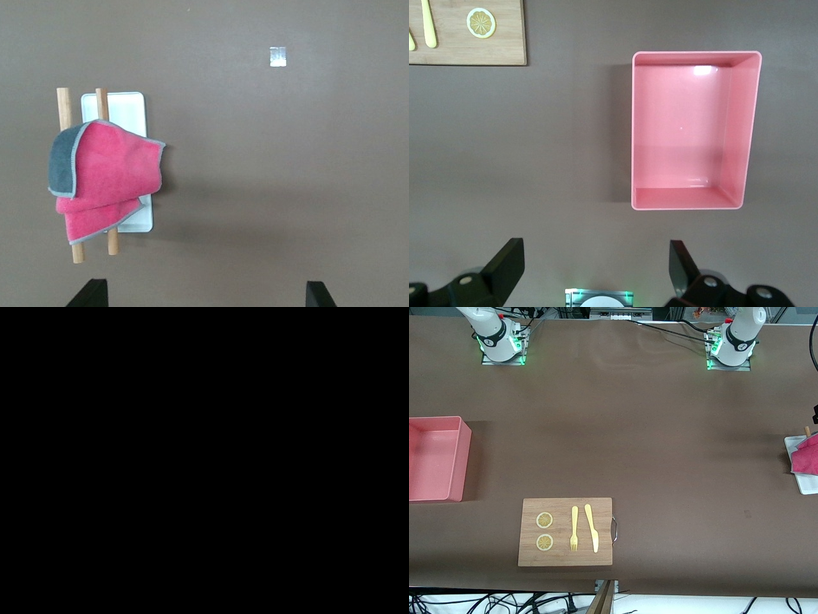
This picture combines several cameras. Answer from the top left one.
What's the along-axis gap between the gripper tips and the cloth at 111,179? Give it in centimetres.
29.3
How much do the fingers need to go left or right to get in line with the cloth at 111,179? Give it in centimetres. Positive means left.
15.1
